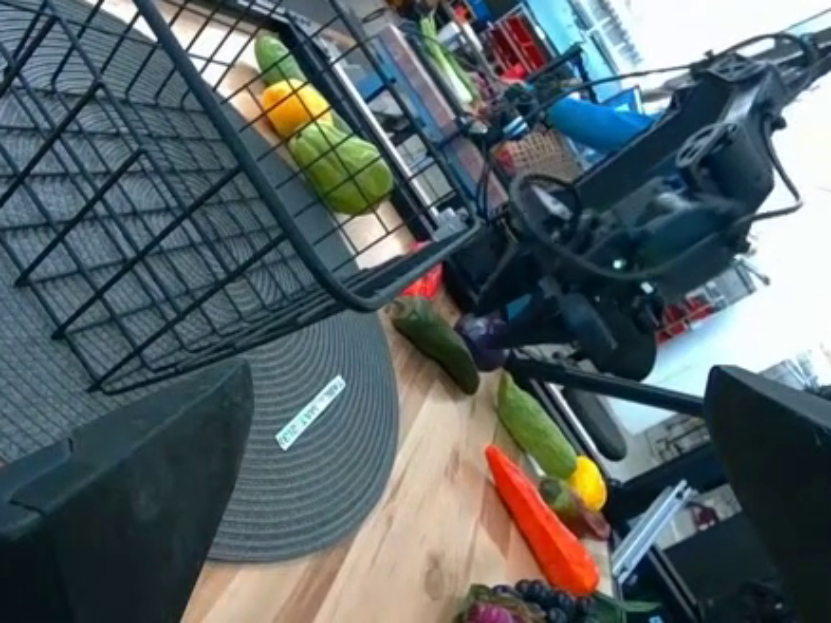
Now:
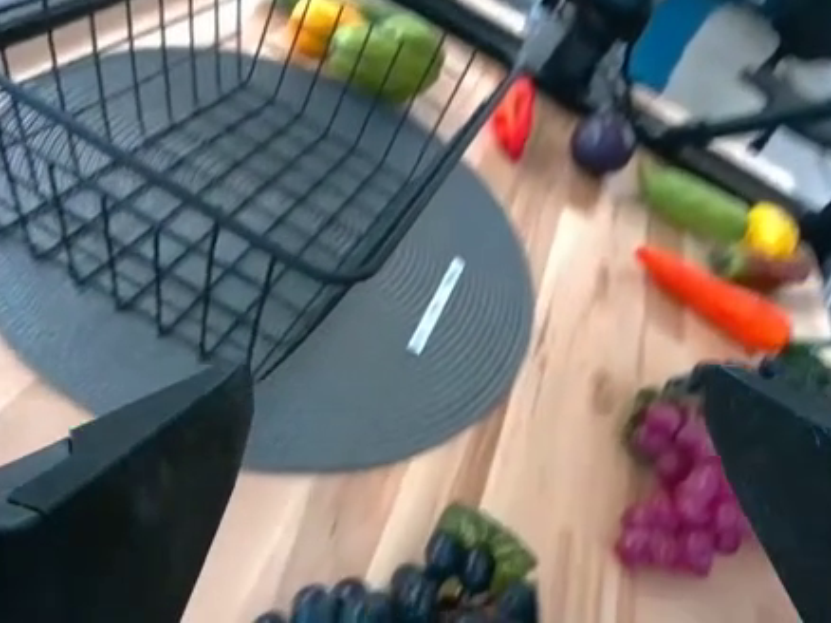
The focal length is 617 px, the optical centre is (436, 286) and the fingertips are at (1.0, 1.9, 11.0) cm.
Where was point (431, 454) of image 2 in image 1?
[263, 571]
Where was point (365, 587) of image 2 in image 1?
out of view
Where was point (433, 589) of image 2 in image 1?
out of view
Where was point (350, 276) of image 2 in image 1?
[357, 293]
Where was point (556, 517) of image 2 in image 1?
out of view
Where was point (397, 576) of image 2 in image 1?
out of view
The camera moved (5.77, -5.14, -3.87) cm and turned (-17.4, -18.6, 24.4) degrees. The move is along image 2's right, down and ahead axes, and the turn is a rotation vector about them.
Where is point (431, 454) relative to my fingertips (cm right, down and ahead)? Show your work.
Same point in image 1: (263, 571)
Lens distortion: small
Corrected for the turn = (263, 571) rotated by (17.4, 18.6, -24.4) degrees = (551, 368)
Disparity in x = 551 − 431 = 120 px
Pixels from centre = 551 − 436 = 115 px
Depth = (focal length × move right − pixels from centre × move ahead) / disparity = (617 × 5.77 − 115 × (-3.87)) / 120 = (3560.09 − (-445.05)) / 120 = 4005.14 / 120 = 33.4 cm
Right of the camera = (x − centre x) × depth / focal length = (431 − 436) × 33.4 / 617 = -0.3 cm
Down from the camera = (y − centre y) × depth / focal length = (454 − 286) × 33.4 / 617 = 9.1 cm
From the fingertips = (right, down, depth) − fingertips = (-0.3, 9.1, 33.4) − (1.0, 1.9, 11.0) = (-1.3, 7.2, 22.4) cm
Between the fingers? no
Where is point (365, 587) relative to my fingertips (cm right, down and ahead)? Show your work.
Same point in image 1: out of view, so can't triangulate
Estimated depth ≈ 25.2 cm
Right of the camera = (x − centre x) × depth / focal length = (365 − 436) × 25.2 / 617 = -2.9 cm
Down from the camera = (y − centre y) × depth / focal length = (587 − 286) × 25.2 / 617 = 12.3 cm
From the fingertips = (right, down, depth) − fingertips = (-2.9, 12.3, 25.2) − (1.0, 1.9, 11.0) = (-3.9, 10.4, 14.2) cm
Between the fingers? no
